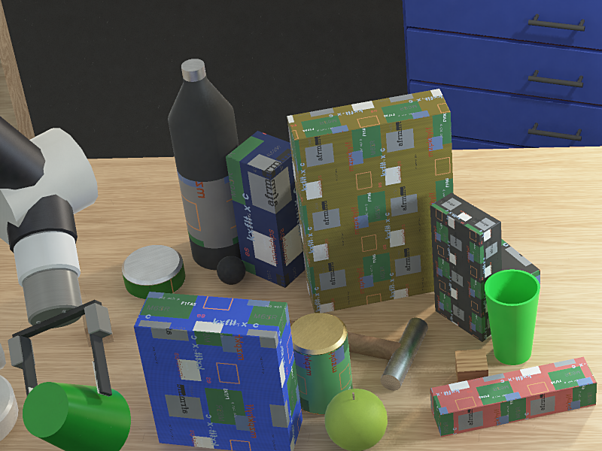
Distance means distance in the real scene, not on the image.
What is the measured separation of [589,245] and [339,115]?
1.431 ft

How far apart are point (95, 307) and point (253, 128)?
244.9cm

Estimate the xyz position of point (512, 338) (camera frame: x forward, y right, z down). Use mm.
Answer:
(1847, 262, 140)

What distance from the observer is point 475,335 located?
1.924 meters

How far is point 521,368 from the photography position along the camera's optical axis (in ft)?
6.151

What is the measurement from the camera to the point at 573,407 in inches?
71.21

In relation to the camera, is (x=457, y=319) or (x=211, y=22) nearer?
(x=457, y=319)

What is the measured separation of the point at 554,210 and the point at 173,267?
1.791ft

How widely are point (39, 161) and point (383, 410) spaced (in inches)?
19.92

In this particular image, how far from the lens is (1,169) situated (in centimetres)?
155.7

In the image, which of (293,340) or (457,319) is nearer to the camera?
(293,340)

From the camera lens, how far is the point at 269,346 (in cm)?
168.3

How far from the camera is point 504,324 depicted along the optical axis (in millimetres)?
1832

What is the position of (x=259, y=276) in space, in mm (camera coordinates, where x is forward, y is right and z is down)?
(2061, -57, 71)

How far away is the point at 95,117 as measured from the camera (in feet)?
13.383

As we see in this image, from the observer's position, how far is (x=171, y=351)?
1723 millimetres

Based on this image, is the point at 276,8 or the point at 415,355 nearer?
the point at 415,355
